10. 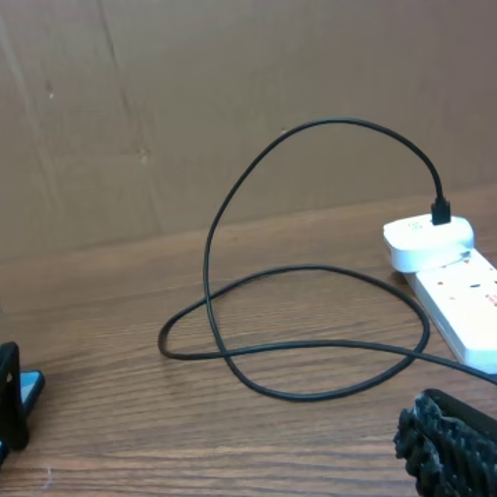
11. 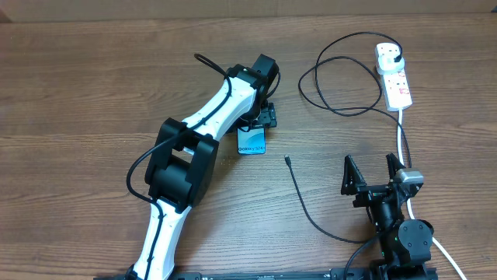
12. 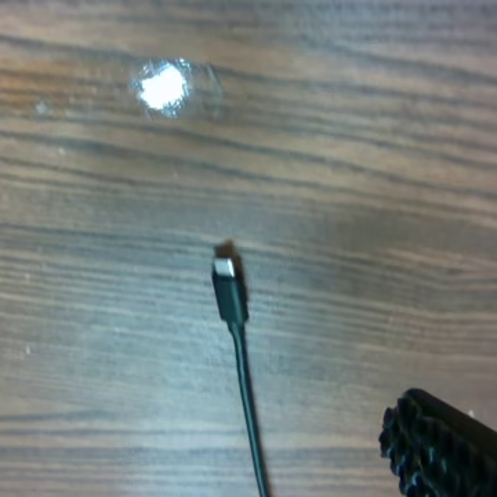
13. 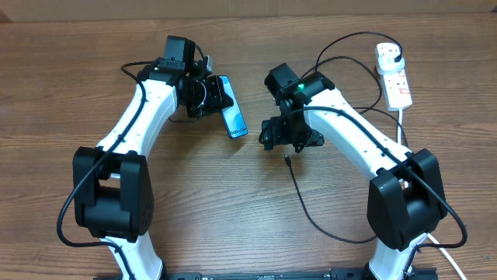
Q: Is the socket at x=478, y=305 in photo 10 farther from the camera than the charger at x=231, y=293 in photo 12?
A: Yes
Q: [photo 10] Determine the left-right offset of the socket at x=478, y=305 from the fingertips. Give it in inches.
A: 8 inches right
